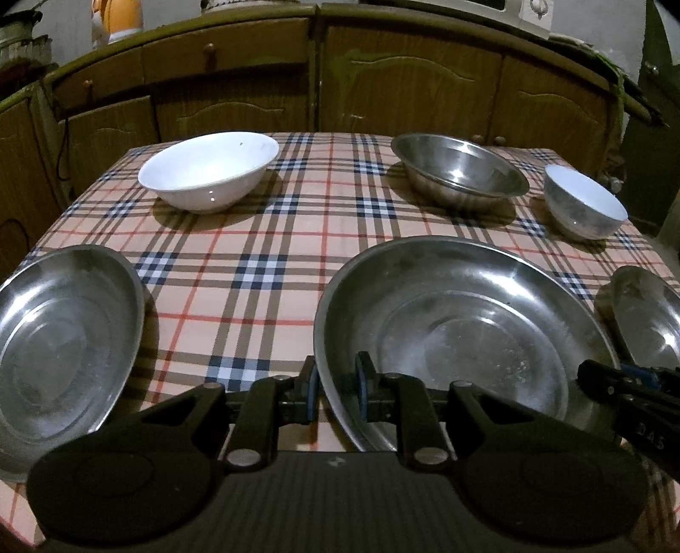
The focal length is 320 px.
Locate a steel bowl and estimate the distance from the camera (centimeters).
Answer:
(459, 169), 36.8 centimeters

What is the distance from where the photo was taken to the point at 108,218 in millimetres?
288

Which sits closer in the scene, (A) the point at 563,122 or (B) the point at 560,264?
(B) the point at 560,264

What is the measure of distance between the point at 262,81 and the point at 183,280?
20.34 inches

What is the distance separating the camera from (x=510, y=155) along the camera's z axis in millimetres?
488

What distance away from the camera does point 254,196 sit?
0.320 metres

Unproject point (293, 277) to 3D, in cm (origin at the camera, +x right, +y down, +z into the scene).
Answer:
(-3.5, -1.0, 24.0)

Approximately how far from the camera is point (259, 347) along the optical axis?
7.70 inches

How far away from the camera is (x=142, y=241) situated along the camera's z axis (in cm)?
26.3

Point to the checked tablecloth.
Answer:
[254, 255]

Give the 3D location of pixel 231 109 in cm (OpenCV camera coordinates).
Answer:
(-23.2, -38.9, 57.3)

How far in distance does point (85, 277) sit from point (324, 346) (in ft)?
0.721

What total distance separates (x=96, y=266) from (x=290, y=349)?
0.603 ft

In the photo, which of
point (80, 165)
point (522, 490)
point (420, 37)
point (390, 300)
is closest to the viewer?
point (522, 490)

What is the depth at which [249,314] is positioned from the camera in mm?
213

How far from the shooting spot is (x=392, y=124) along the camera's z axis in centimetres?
59.2

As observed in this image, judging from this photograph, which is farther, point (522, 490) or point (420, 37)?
point (420, 37)

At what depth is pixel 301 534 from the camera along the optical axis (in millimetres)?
39

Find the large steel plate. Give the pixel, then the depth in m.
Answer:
(467, 332), 0.204 m

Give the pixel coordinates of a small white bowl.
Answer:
(586, 204)

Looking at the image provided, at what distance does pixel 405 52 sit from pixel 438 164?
322 millimetres
